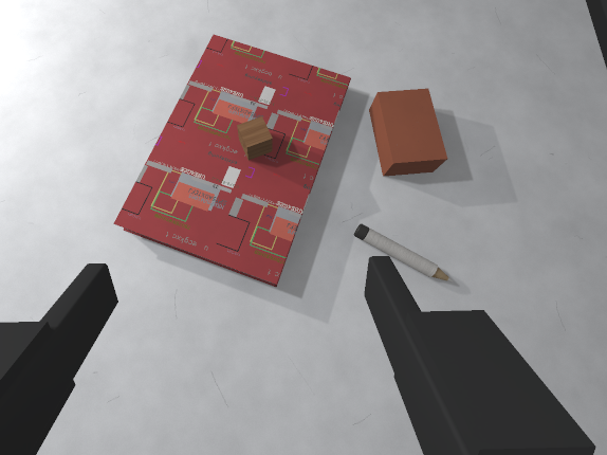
[request] Quick sanity check: is the marker closer than 60 centimeters to the end effector tips?
(a) Yes
(b) No
[reply] (a) Yes
[request] Which is the shorter reach from the fingertips, the block seen at x=255, y=138 or the block seen at x=406, y=132?
(a) the block seen at x=255, y=138
(b) the block seen at x=406, y=132
[reply] (a) the block seen at x=255, y=138
[request] What's the left/right, up/down, in/out move that gets the jaws onto the point at x=356, y=306?
(a) left by 9.0 centimeters / up by 15.4 centimeters / forward by 16.1 centimeters
(b) right by 9.0 centimeters / down by 15.4 centimeters / forward by 16.1 centimeters
(c) left by 9.0 centimeters / down by 15.4 centimeters / forward by 16.1 centimeters
(d) right by 9.0 centimeters / up by 15.4 centimeters / forward by 16.1 centimeters
[reply] (b) right by 9.0 centimeters / down by 15.4 centimeters / forward by 16.1 centimeters
[request] Check whether the end effector's approach axis comes within 3.9 centimeters of the book.
(a) No
(b) Yes
[reply] (a) No
[request] Is the point at x=440, y=53 on the left or right of the gripper as seen in the photo?
(a) right
(b) left
[reply] (a) right
[request] Do you need to move left to be aligned with the point at x=103, y=367?
(a) No
(b) Yes
[reply] (b) Yes
